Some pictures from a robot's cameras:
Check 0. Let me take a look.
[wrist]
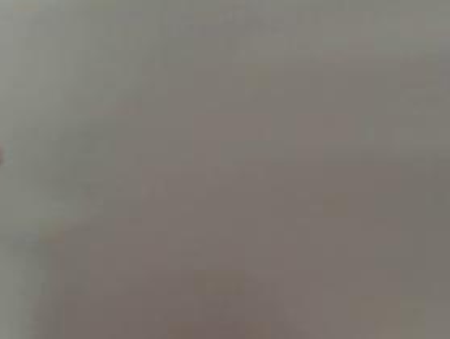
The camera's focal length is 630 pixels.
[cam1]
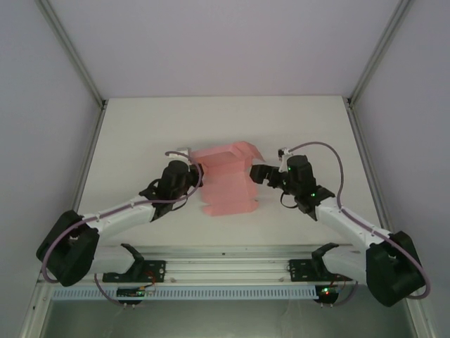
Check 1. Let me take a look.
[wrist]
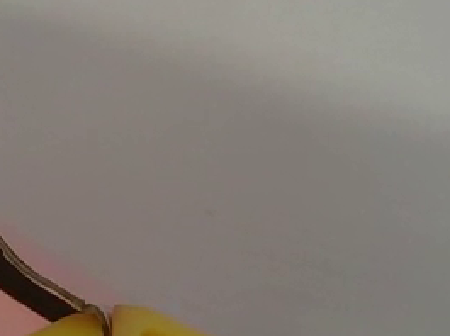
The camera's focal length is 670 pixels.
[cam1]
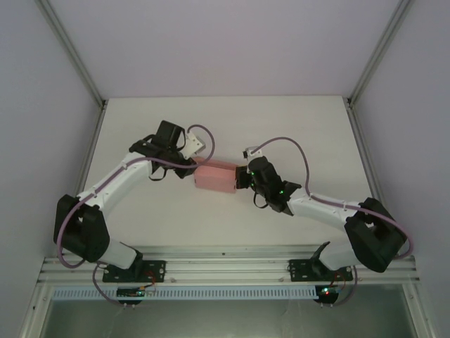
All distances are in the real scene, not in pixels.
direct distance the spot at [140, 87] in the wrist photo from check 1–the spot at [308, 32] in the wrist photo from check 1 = 6.9 cm.
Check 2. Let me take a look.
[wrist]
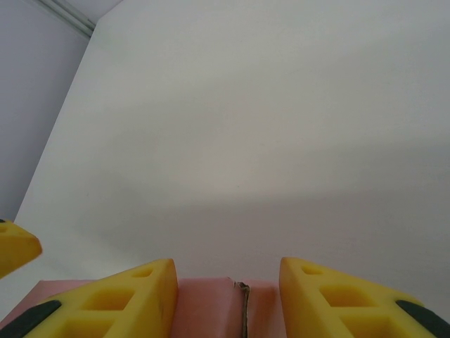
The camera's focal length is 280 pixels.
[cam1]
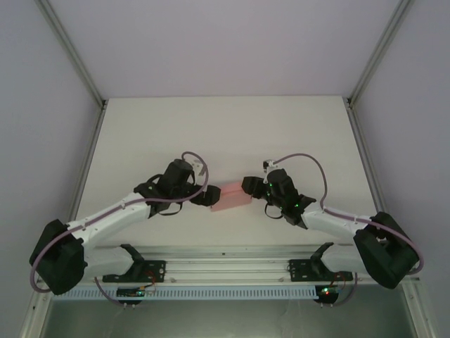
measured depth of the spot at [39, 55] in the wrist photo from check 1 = 27.9 cm.
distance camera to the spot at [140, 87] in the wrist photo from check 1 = 26.4 cm.
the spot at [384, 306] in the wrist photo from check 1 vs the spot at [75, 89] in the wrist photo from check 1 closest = The spot at [384, 306] in the wrist photo from check 1.
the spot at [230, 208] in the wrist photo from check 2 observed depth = 22.7 cm.
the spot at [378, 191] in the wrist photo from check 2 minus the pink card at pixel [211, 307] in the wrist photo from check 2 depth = 7.4 cm.
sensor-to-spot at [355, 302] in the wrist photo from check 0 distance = 23.1 cm.
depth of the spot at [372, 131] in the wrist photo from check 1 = 24.1 cm.
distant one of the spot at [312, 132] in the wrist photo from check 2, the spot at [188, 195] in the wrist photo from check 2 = The spot at [188, 195] in the wrist photo from check 2.
